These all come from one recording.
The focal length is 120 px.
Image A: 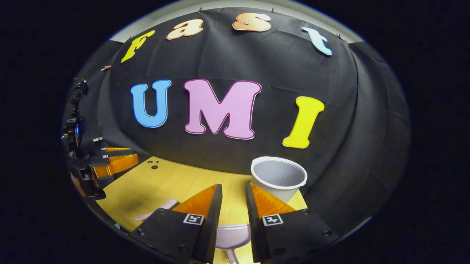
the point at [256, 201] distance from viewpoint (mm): 98
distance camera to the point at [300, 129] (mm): 519
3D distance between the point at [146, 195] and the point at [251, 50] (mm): 888
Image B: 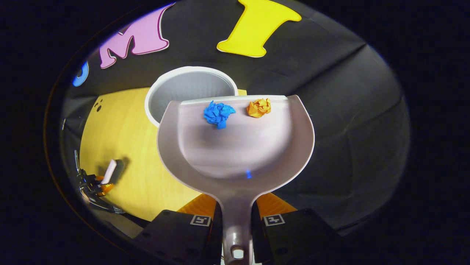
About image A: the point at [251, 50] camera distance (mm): 374
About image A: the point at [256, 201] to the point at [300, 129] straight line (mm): 527
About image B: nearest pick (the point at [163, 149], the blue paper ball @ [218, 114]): point at [163, 149]
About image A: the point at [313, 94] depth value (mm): 437
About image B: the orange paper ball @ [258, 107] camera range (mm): 163
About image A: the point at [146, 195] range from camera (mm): 364
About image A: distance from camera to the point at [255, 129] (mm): 540
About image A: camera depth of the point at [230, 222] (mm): 346
